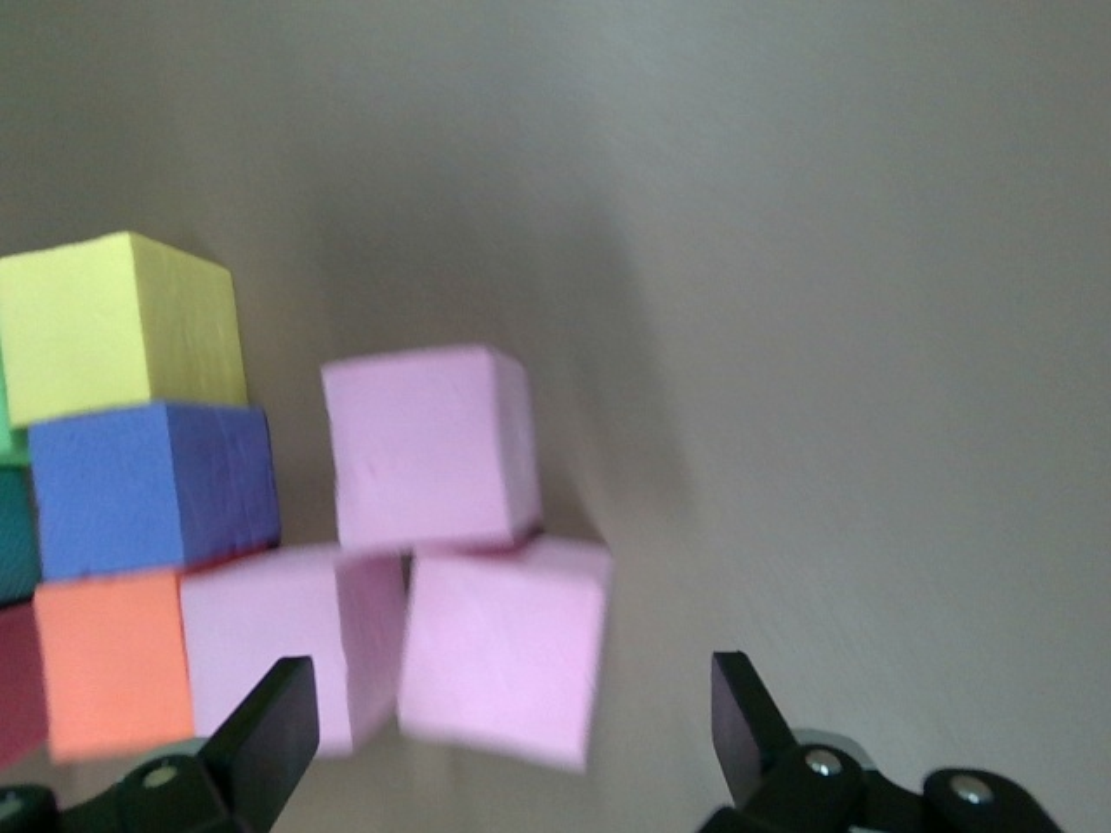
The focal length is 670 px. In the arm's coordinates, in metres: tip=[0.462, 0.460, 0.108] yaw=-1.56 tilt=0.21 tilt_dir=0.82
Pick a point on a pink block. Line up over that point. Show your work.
Pink block: pixel (504, 642)
Going straight down, the gripper lands at: (547, 612)
Offset right in the picture ≈ -0.014 m
Offset up in the picture ≈ -0.011 m
Picture right, in the arm's axes = (cos(yaw), sin(yaw)) = (cos(-1.56), sin(-1.56)) = (0.011, -1.000)
Picture up, in the arm's axes = (-sin(yaw), cos(yaw)) = (1.000, 0.011)
Move = offset right × picture right + offset up × picture up = -0.014 × (0.011, -1.000) + (-0.011) × (1.000, 0.011) = (-0.011, 0.014) m
New position = tip + move = (0.462, 0.460) + (-0.011, 0.014) = (0.451, 0.474) m
Length of the move = √((-0.011)² + 0.014²) = 0.018 m
Already lined up (within 0.02 m)? 0.018 < 0.02, so yes
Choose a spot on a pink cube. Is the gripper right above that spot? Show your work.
Pink cube: pixel (325, 603)
Going straight down, the gripper lands at: (547, 612)
Offset right in the picture ≈ -0.076 m
Offset up in the picture ≈ 0.001 m
Picture right, in the arm's axes = (cos(yaw), sin(yaw)) = (cos(-1.56), sin(-1.56)) = (0.011, -1.000)
Picture up, in the arm's axes = (-sin(yaw), cos(yaw)) = (1.000, 0.011)
Move = offset right × picture right + offset up × picture up = -0.076 × (0.011, -1.000) + 0.001 × (1.000, 0.011) = (0.000, 0.076) m
New position = tip + move = (0.462, 0.460) + (0.000, 0.076) = (0.462, 0.536) m
Length of the move = √(0.000² + 0.076²) = 0.076 m
Lined up (within 0.02 m)? 0.076 ≥ 0.02, so no
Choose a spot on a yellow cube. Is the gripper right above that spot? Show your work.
Yellow cube: pixel (117, 320)
Going straight down, the gripper lands at: (547, 612)
Offset right in the picture ≈ -0.157 m
Offset up in the picture ≈ 0.100 m
Picture right, in the arm's axes = (cos(yaw), sin(yaw)) = (cos(-1.56), sin(-1.56)) = (0.011, -1.000)
Picture up, in the arm's axes = (-sin(yaw), cos(yaw)) = (1.000, 0.011)
Move = offset right × picture right + offset up × picture up = -0.157 × (0.011, -1.000) + 0.100 × (1.000, 0.011) = (0.098, 0.158) m
New position = tip + move = (0.462, 0.460) + (0.098, 0.158) = (0.560, 0.618) m
Length of the move = √(0.098² + 0.158²) = 0.186 m
Lined up (within 0.02 m)? 0.186 ≥ 0.02, so no
